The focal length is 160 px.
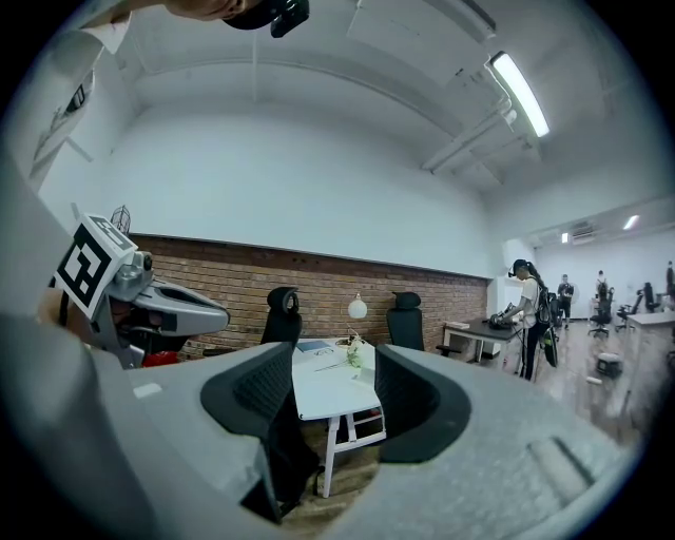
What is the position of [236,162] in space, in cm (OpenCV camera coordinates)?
(-78.8, -87.7, 106.1)

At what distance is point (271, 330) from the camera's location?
99.0 centimetres

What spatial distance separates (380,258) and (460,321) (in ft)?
5.41

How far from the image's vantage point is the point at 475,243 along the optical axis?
1896mm

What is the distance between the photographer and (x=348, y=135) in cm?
140.4

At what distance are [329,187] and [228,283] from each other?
1.14 m

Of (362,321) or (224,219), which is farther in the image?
(362,321)

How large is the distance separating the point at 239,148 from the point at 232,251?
35.76 inches

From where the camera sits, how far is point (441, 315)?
5.573 ft

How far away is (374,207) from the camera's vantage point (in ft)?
4.56

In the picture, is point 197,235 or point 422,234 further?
point 422,234

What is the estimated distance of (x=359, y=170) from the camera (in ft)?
4.55

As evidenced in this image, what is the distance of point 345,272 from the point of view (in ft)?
4.55

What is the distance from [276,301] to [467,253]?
237.9 centimetres

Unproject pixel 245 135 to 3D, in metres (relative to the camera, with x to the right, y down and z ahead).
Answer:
(-0.787, -1.207, 1.087)

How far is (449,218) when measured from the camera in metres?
1.74

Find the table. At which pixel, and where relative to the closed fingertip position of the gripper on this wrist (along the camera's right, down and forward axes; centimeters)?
(332, 385), offset (0.8, 44.3, 48.9)

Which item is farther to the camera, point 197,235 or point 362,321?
point 362,321
